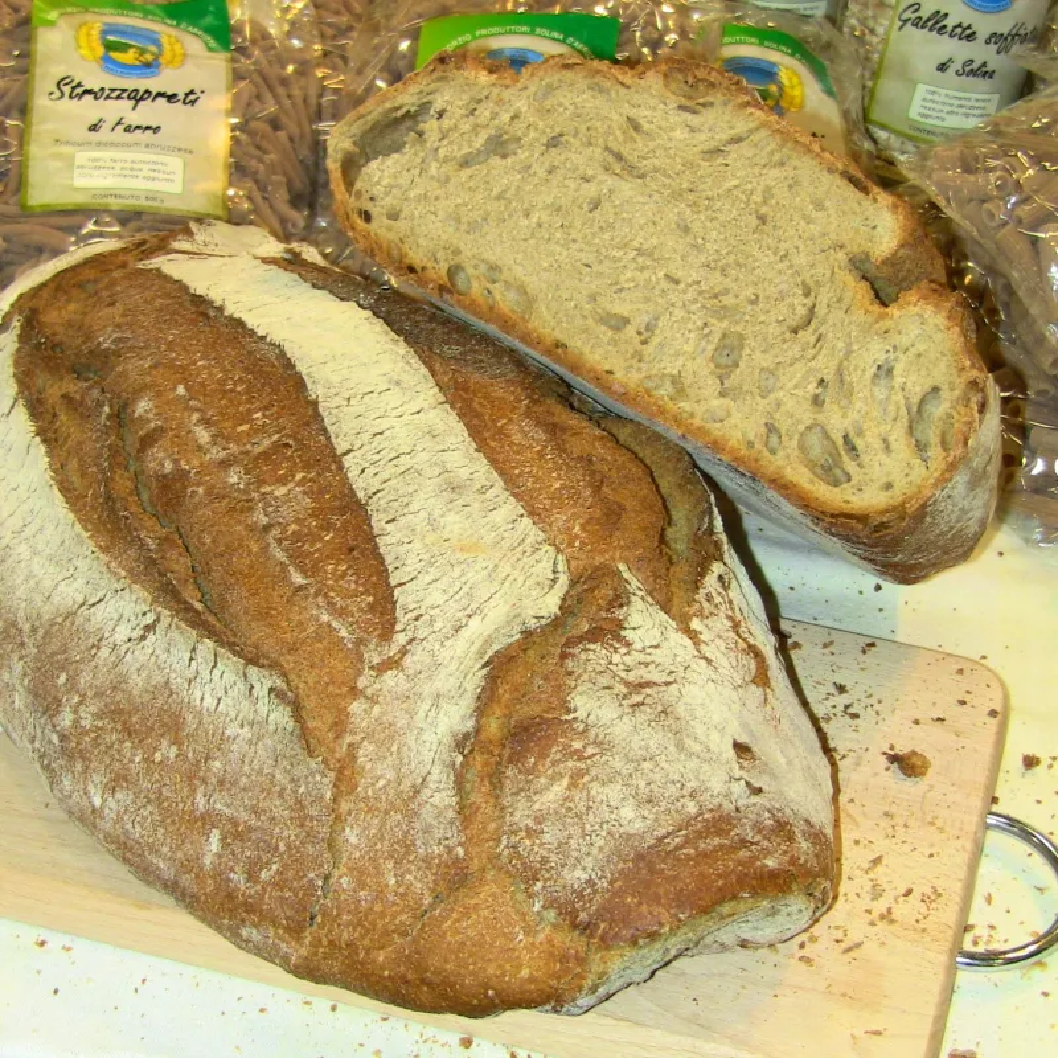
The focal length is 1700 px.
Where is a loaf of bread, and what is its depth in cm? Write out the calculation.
Location: (694, 286)
Edge pixels: (388, 90), (996, 476)
Span in the image = sqrt((996 - 388)^2 + (476 - 90)^2) = 720 px
Real span: about 26.2 cm
Depth = focal length * real span / span in the image = 1700 * 26.2 / 720 = 61.9 cm
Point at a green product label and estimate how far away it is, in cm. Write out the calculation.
Location: (521, 36)
Edge pixels: (421, 39), (616, 36)
Span in the image = sqrt((616 - 421)^2 + (39 - 36)^2) = 195 px
Real span: about 8.6 cm
Depth = focal length * real span / span in the image = 1700 * 8.6 / 195 = 75.0 cm
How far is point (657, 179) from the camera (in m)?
0.62
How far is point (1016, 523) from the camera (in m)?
0.74
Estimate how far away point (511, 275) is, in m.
0.63
